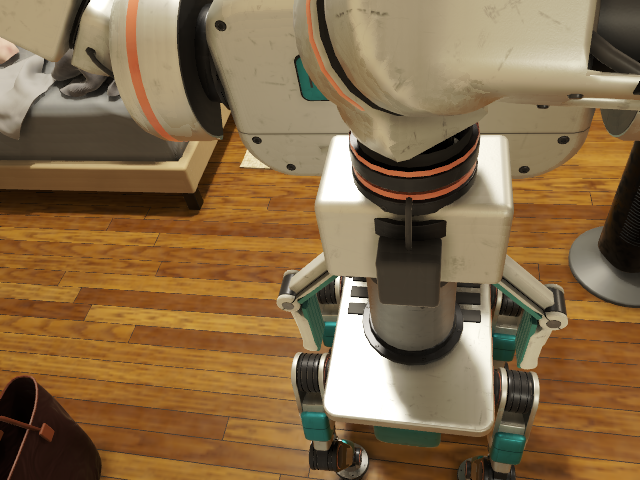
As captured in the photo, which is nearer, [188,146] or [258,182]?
[188,146]

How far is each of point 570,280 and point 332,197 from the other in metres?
1.686

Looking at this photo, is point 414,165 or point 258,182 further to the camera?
point 258,182

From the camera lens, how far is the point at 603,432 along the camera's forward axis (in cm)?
143.7

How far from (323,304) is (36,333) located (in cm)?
116.7

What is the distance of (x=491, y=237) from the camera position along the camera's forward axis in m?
0.271

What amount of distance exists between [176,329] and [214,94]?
133.7 centimetres

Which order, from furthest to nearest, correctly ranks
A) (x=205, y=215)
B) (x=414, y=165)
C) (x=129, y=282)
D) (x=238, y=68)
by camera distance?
(x=205, y=215) → (x=129, y=282) → (x=238, y=68) → (x=414, y=165)

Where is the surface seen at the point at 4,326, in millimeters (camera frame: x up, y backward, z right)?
(-307, -1954, -1121)

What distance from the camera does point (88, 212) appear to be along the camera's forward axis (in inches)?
90.63

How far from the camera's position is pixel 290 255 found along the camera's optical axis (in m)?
1.991

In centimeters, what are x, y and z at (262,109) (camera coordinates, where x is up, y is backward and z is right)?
(14.9, -62.9, -6.6)

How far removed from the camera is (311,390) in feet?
3.700

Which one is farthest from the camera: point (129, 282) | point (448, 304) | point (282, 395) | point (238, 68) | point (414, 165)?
point (129, 282)

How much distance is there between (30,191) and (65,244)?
44.5cm

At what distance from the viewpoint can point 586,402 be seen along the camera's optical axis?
1.494 metres

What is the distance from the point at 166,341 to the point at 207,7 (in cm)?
138.6

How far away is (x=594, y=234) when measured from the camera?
183.3 centimetres

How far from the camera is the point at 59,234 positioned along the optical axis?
88.04 inches

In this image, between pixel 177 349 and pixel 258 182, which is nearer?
pixel 177 349

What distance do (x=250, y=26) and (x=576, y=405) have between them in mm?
1386

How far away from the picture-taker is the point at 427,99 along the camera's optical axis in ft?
0.657

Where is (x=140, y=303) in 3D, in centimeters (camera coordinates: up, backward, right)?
(-22.4, -193.8, -63.2)
